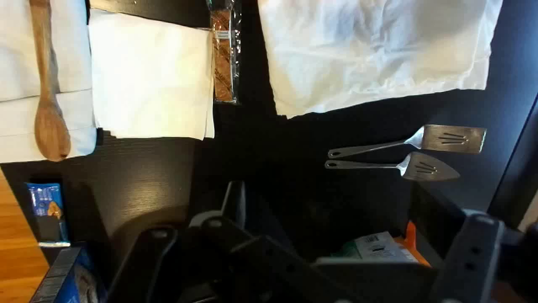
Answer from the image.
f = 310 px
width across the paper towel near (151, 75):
16.9 centimetres
